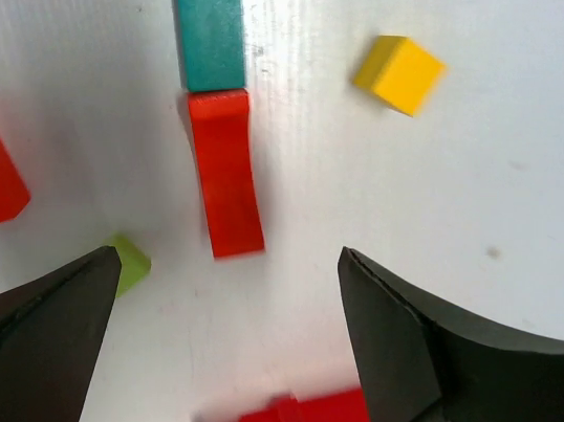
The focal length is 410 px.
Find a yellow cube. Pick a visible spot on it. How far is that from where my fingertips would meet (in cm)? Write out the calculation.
Where the fingertips would meet: pixel (228, 257), depth ≈ 14.9 cm
Yellow cube: pixel (399, 73), depth ≈ 17.0 cm
Forward = object depth - fingertip depth = 17.0 - 14.9 = 2.1 cm
Right of the fingertips ≈ 7.1 cm
Down from the fingertips ≈ -7.4 cm
Total distance = √(forward² + right² + down²) = √(2.1² + 7.1² + (-7.4)²) = 10.5 cm
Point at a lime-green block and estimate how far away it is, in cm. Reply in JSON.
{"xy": [136, 265], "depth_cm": 20.0}
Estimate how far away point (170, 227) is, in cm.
20.8
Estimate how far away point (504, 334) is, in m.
0.07
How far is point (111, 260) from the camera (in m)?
0.14
